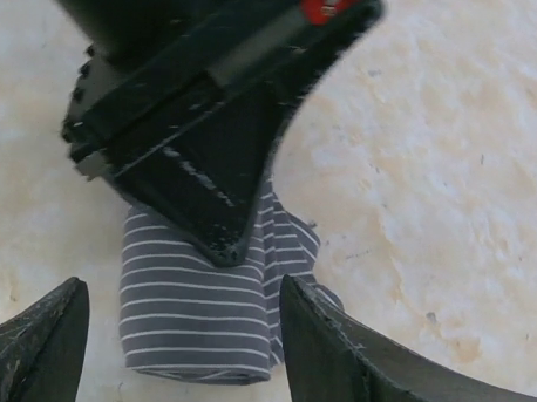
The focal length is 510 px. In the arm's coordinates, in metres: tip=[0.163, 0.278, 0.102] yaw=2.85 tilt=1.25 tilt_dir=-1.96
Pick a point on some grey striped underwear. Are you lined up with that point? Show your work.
Grey striped underwear: at (199, 320)
Spot straight below the gripper: (146, 318)
Gap right in the picture ≈ 0.021 m
Gap up in the picture ≈ 0.000 m
Picture right, in the arm's axes = (cos(yaw), sin(yaw)) = (cos(2.85), sin(2.85)) = (-0.958, 0.287)
Picture up, in the arm's axes = (-sin(yaw), cos(yaw)) = (-0.287, -0.958)
Move = gap right × picture right + gap up × picture up = 0.021 × (-0.958, 0.287) + 0.000 × (-0.287, -0.958) = (-0.020, 0.006) m
Goal = tip + move = (0.163, 0.278) + (-0.020, 0.006) = (0.143, 0.284) m
Distance to move = √((-0.020)² + 0.006²) = 0.021 m
Lined up (within 0.02 m)? 0.021 ≥ 0.02, so no
